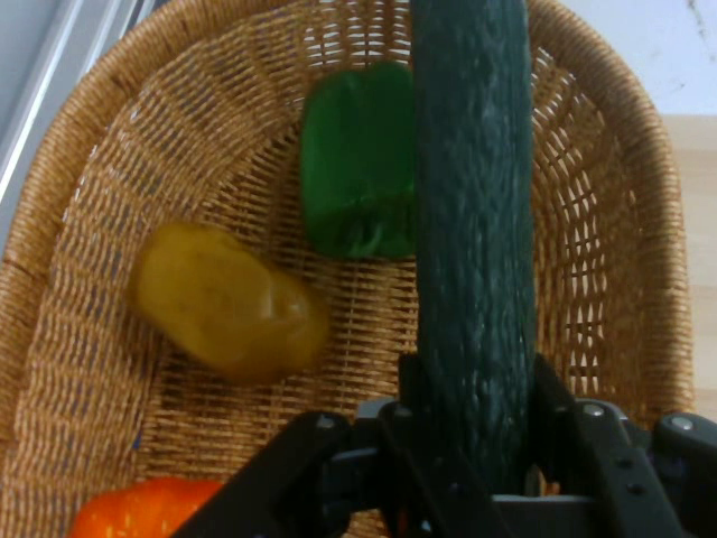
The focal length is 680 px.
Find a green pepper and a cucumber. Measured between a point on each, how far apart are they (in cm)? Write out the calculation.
Green pepper: at (352, 164), depth ≈ 28.1 cm
Cucumber: at (474, 223), depth ≈ 14.8 cm
Gap in the image plane ≈ 4.4 cm
Depth gap = 28.1 − 14.8 = 13.3 cm
Distance = √(gap in the image plane² + depth gap²) = √(4.4² + 13.3²) = 14.0 cm
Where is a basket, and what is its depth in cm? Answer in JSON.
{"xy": [134, 147], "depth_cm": 32.0}
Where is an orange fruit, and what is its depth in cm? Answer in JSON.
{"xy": [139, 510], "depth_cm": 25.8}
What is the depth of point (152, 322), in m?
0.293
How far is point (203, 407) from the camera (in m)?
0.316
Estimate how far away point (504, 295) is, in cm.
14.8
